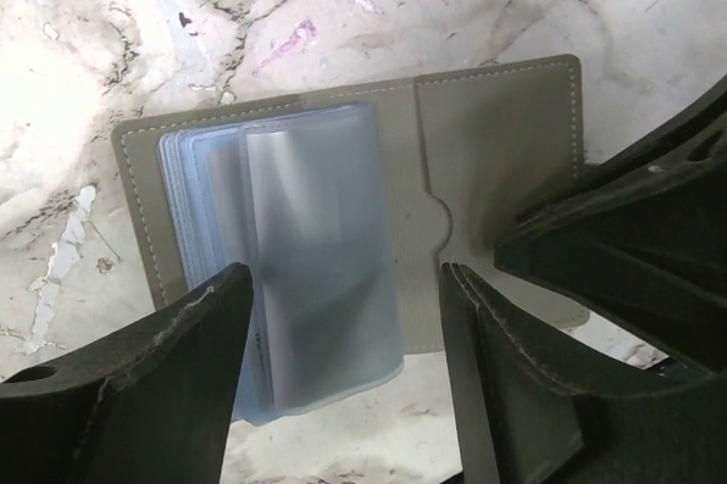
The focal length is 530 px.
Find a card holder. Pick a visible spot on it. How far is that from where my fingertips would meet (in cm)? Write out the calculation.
Where the fingertips would meet: pixel (347, 275), depth ≈ 14.9 cm
Card holder: pixel (272, 183), depth ≈ 15.5 cm
Forward = object depth - fingertip depth = 15.5 - 14.9 = 0.6 cm
Right of the fingertips ≈ -2.2 cm
Down from the fingertips ≈ -2.6 cm
Distance = sqrt(forward^2 + right^2 + down^2) = sqrt(0.6^2 + (-2.2)^2 + (-2.6)^2) = 3.5 cm
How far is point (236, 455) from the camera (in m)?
0.202
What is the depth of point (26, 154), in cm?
16.3
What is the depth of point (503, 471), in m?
0.084
